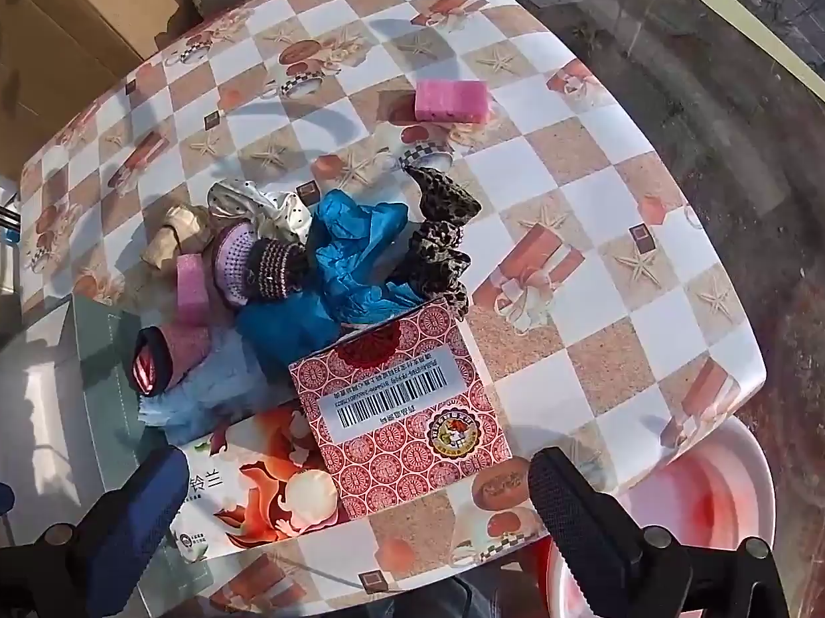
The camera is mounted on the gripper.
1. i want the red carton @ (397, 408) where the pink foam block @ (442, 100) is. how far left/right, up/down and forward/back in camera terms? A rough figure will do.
right 2 inches; up 10 inches; forward 6 inches
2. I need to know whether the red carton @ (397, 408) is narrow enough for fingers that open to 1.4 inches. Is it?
no
